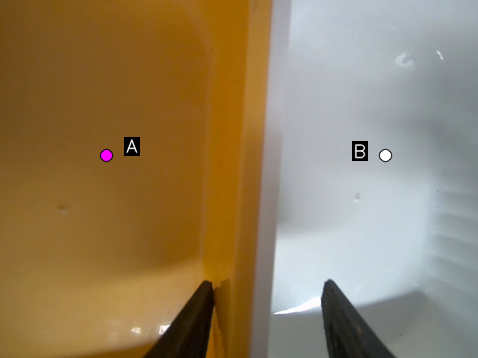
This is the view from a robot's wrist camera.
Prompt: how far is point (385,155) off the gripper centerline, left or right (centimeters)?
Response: 8.1 centimetres right or so.

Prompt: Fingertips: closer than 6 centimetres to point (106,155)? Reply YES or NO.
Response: NO

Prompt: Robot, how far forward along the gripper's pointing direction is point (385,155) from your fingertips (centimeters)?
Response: Roughly 6.4 centimetres.

